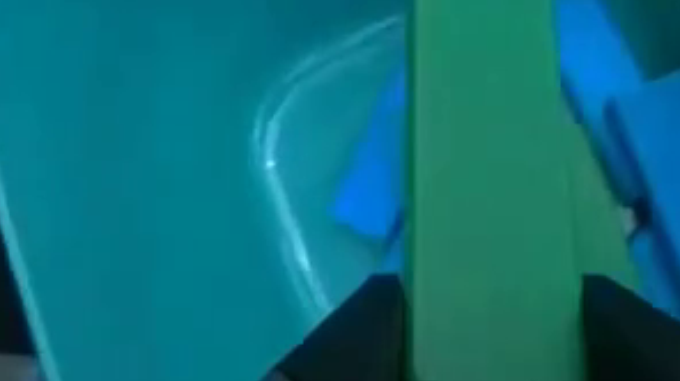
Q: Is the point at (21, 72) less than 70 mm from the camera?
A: No
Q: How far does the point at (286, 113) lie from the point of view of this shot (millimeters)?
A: The camera is 276 mm from the point at (286, 113).
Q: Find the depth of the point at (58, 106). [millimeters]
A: About 192 mm from the camera.
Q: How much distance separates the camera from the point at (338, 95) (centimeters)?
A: 27.2 cm.
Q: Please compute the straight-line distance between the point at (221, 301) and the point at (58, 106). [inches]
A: roughly 3.0 in
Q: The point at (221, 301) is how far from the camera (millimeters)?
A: Its depth is about 233 mm.
